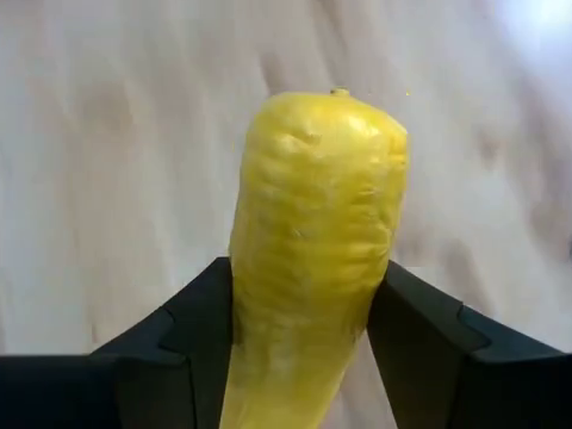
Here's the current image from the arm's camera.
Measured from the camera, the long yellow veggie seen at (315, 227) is 8 cm away.
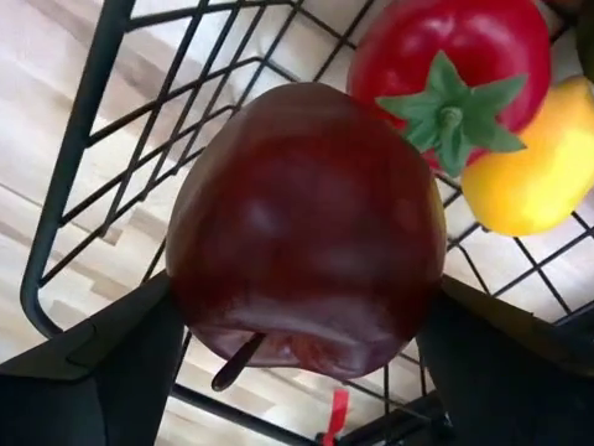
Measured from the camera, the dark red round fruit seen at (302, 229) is 8 cm away.
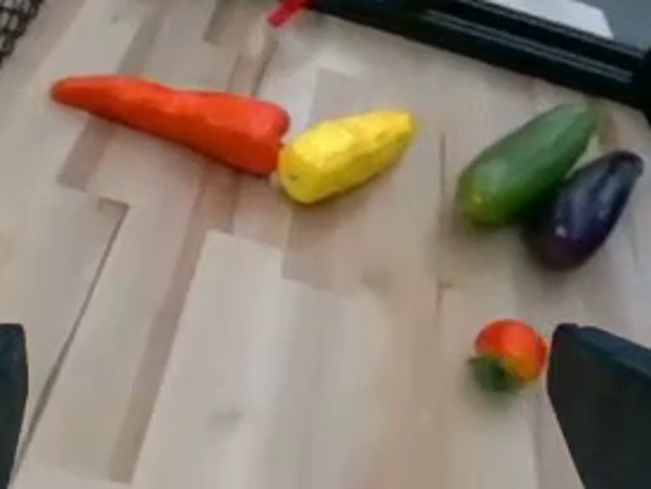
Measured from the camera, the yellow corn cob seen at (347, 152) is 44 cm away.
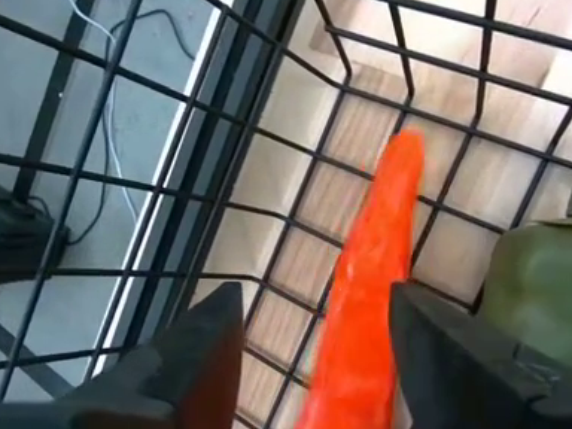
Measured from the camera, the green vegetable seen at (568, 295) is 13 cm away.
